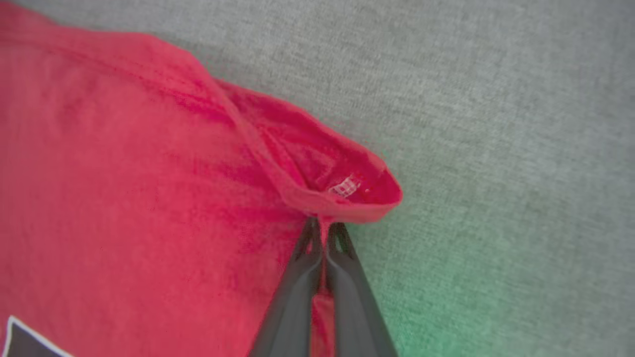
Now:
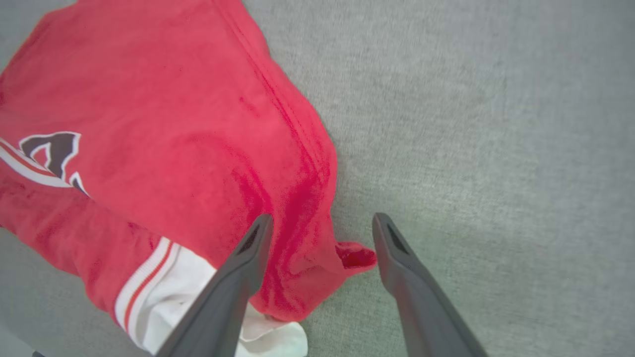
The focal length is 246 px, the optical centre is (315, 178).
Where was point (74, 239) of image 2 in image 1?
out of view
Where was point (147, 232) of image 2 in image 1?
out of view
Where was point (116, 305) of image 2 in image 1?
out of view
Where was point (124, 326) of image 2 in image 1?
out of view
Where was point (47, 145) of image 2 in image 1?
out of view
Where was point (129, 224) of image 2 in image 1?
out of view
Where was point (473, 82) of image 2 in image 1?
out of view
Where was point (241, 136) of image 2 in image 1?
out of view
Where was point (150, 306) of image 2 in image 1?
out of view
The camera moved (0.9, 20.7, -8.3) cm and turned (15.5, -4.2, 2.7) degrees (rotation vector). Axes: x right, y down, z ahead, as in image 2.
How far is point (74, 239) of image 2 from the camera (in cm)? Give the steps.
Same point in image 1: out of view, so can't triangulate
Depth ≈ 14.5 cm
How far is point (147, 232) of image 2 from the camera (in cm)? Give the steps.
Same point in image 1: out of view, so can't triangulate
Depth ≈ 13.5 cm
